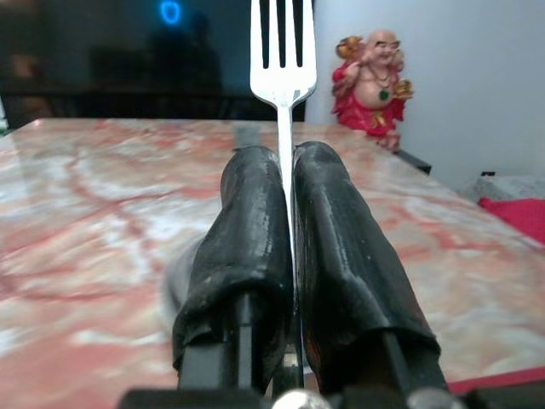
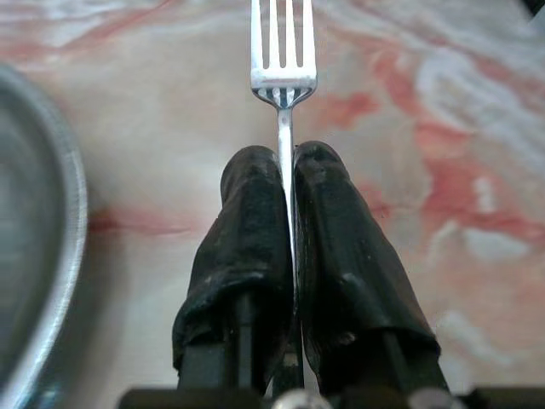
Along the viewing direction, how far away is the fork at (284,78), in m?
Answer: 0.114 meters
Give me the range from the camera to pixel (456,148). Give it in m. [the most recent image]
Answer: 0.211 meters
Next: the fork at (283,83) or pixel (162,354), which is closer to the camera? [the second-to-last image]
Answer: the fork at (283,83)
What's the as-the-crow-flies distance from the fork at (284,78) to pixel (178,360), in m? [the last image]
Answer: 0.088 meters
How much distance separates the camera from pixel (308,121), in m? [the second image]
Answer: 0.203 meters
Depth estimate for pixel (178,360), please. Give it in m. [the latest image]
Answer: 0.067 meters
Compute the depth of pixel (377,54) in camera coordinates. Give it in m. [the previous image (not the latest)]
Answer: 1.250 meters
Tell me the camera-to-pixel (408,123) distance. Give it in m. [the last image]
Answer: 0.216 meters
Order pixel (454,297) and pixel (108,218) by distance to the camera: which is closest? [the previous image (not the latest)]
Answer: pixel (454,297)
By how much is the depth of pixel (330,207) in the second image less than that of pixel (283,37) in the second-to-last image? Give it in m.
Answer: 0.050 meters
